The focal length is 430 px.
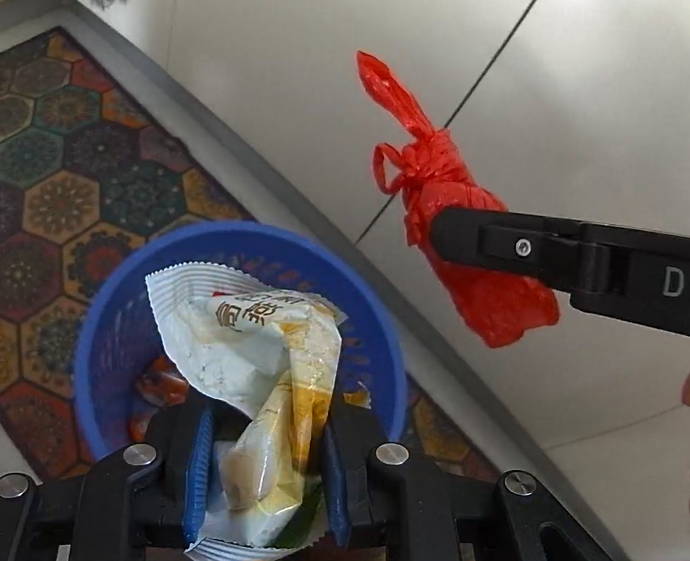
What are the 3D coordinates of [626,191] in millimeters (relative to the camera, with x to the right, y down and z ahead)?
(265, -75, 328)

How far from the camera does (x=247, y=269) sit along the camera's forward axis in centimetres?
38.6

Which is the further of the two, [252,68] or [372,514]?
[252,68]

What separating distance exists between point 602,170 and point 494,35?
0.151 m

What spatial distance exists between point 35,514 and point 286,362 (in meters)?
0.066

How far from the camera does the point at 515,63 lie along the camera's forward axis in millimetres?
320

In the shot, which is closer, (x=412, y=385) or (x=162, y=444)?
(x=162, y=444)

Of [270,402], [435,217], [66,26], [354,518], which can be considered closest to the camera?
[354,518]

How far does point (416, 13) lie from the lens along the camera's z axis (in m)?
0.340

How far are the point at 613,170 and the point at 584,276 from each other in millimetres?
323

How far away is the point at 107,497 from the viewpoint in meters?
0.056

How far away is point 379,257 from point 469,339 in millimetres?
163

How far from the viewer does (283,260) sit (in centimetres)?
37.4

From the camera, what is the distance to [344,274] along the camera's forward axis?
360 millimetres

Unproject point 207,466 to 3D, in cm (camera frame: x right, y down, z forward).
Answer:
(-2.7, 3.9, 8.1)

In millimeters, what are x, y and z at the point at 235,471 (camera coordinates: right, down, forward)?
(-22, 41, 82)

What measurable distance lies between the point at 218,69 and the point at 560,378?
24.34 inches

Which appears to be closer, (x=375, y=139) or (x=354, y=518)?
(x=354, y=518)

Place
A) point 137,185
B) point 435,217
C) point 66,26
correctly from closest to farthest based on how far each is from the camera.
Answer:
point 435,217 < point 137,185 < point 66,26

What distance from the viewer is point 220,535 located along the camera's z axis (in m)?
0.080

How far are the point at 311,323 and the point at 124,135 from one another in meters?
0.686

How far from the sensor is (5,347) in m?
0.420

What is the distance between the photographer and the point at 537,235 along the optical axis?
0.105 metres
